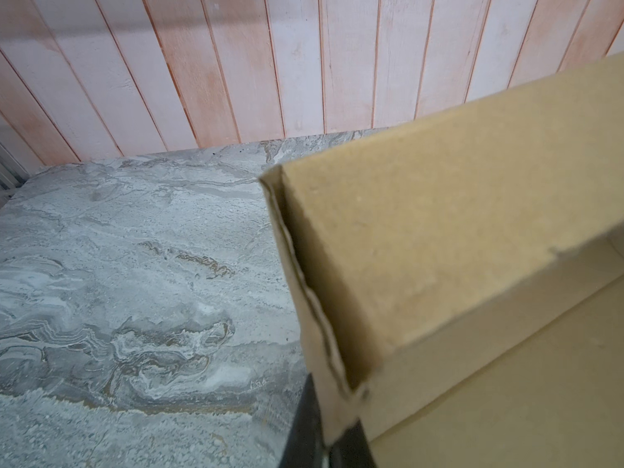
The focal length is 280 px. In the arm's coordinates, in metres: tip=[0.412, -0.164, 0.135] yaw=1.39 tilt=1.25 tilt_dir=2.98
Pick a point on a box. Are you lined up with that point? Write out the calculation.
Box: pixel (464, 227)
Where the gripper would land if lowered straight down: (333, 456)
Gap right in the picture ≈ 0.031 m
Gap up in the picture ≈ 0.008 m
Picture right, in the arm's axes = (cos(yaw), sin(yaw)) = (cos(1.39), sin(1.39)) = (0.180, 0.984)
Picture up, in the arm's axes = (-sin(yaw), cos(yaw)) = (-0.984, 0.180)
Move = gap right × picture right + gap up × picture up = 0.031 × (0.180, 0.984) + 0.008 × (-0.984, 0.180) = (-0.002, 0.032) m
Target = tip + move = (0.412, -0.164) + (-0.002, 0.032) = (0.410, -0.132) m
Distance to move = √((-0.002)² + 0.032²) = 0.032 m
Lined up (within 0.02 m)? 0.032 ≥ 0.02, so no
